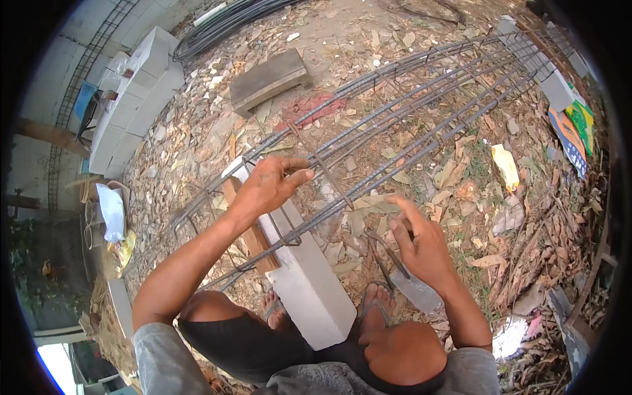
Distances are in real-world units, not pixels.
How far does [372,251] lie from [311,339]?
33.1 centimetres

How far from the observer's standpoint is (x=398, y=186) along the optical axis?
0.616 meters

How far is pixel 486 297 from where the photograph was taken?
16.75 inches

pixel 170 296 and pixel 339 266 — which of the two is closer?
pixel 170 296

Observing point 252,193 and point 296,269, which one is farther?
point 296,269

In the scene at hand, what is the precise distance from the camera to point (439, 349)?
18.2cm

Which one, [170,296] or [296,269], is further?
[296,269]

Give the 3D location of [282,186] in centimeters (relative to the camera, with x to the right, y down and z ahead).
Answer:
(-4.9, -3.3, 30.5)

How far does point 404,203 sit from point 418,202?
373 millimetres

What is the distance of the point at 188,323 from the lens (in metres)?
0.257

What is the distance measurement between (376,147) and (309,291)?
495 millimetres

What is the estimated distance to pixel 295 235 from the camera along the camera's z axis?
0.414 meters

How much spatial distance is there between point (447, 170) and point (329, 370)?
64.6 cm

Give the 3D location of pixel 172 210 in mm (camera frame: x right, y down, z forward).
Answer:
(-806, 9, 949)

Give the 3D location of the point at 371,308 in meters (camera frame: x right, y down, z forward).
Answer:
(0.176, 0.304, 0.547)

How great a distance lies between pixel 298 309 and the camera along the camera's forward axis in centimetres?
46.4

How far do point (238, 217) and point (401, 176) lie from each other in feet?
1.713

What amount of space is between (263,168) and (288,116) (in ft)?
1.723

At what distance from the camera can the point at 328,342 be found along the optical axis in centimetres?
42.5

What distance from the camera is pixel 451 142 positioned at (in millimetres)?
554

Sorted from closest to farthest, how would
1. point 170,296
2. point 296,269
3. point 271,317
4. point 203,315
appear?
point 170,296 → point 203,315 → point 296,269 → point 271,317

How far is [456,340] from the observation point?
25.3 cm

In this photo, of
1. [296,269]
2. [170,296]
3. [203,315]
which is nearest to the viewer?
[170,296]
